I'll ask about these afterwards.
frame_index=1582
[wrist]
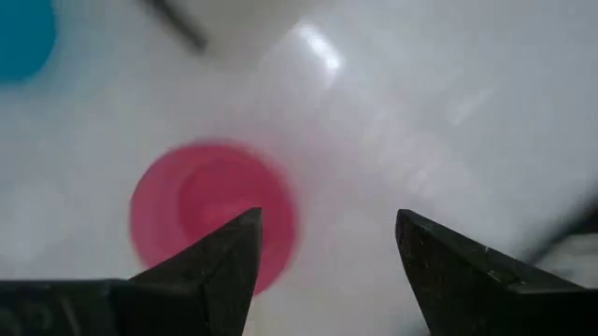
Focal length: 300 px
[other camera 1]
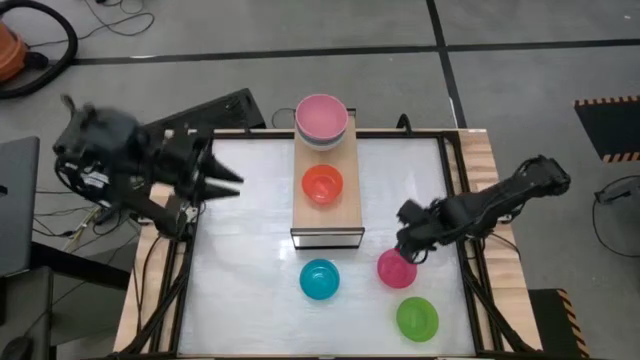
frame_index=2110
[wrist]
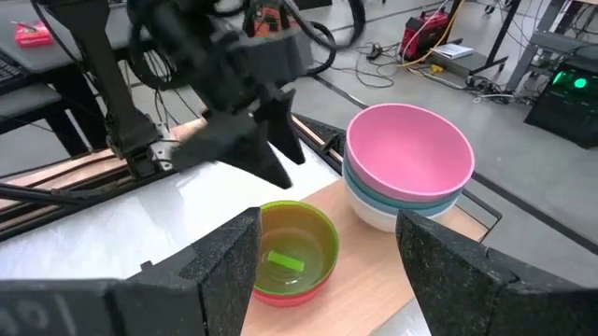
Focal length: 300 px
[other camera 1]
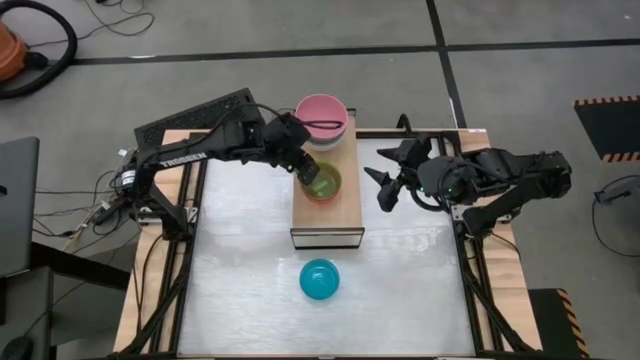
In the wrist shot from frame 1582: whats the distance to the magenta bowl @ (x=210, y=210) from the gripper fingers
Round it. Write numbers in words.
seventeen centimetres
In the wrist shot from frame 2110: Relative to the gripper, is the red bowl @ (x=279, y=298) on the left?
yes
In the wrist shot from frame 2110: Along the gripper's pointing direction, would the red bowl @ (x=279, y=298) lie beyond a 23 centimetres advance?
no
